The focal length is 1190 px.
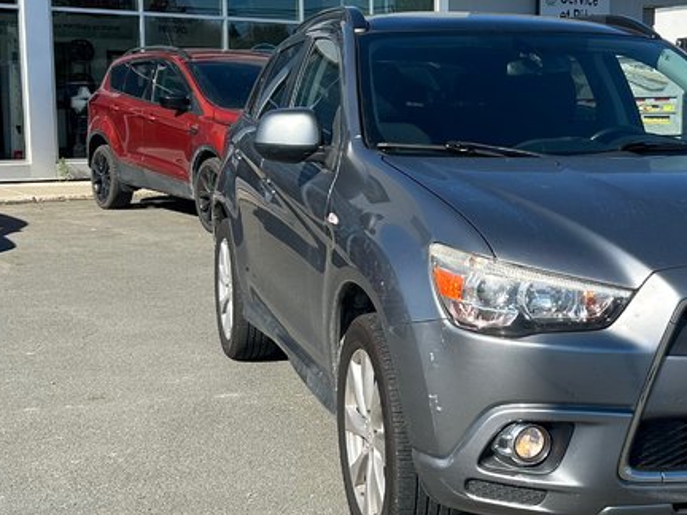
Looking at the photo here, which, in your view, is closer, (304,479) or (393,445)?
(393,445)

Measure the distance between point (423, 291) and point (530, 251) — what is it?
13.5 inches

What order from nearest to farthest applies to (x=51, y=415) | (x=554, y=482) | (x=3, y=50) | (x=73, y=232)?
(x=554, y=482) < (x=51, y=415) < (x=73, y=232) < (x=3, y=50)

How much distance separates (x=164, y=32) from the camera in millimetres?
18535

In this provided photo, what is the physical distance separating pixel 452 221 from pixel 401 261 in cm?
21

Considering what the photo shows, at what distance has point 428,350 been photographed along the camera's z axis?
333 cm

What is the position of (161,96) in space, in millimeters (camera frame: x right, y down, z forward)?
(-1803, -1620, 12286)

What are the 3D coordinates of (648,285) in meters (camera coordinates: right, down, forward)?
(0.81, 0.07, 3.11)

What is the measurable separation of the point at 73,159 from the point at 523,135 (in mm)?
14037

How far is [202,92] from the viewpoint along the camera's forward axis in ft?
37.4

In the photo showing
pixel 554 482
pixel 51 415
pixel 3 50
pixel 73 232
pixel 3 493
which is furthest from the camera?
pixel 3 50

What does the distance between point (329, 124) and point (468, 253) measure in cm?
157

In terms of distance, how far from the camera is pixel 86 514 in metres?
4.38

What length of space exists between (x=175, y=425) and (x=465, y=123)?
78.9 inches

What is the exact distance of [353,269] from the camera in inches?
152

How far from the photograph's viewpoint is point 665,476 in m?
3.12

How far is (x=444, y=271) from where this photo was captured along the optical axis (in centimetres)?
334

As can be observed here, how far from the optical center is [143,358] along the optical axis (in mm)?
6715

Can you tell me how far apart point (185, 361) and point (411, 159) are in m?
2.91

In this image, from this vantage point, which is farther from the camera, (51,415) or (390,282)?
(51,415)

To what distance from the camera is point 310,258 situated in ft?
14.7

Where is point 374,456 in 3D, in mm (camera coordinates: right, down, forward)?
(102, 640, 3814)

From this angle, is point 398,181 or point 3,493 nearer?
point 398,181
